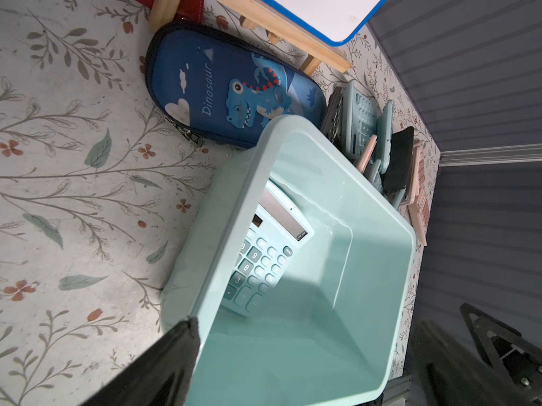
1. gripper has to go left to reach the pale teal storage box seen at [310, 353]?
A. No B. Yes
A
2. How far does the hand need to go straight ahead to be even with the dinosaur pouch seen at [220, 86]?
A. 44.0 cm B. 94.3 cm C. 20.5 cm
C
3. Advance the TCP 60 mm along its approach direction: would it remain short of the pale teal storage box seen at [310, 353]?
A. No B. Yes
B
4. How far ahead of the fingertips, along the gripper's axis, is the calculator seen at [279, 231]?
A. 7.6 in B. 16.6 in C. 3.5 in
A
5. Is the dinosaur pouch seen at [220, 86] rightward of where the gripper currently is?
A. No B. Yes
A
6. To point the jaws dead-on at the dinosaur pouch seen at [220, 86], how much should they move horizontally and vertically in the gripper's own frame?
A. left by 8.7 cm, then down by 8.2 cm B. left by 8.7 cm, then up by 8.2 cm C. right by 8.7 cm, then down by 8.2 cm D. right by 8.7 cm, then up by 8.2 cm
B
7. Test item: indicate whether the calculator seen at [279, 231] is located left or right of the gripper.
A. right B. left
B
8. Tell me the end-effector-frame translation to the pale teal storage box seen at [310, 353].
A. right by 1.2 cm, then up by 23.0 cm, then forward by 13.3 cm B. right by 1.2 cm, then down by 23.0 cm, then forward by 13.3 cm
B
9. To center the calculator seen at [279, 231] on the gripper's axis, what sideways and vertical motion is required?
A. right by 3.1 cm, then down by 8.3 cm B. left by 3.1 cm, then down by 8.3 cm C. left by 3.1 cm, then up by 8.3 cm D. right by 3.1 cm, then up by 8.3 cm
B
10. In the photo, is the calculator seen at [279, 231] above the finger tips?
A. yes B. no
A
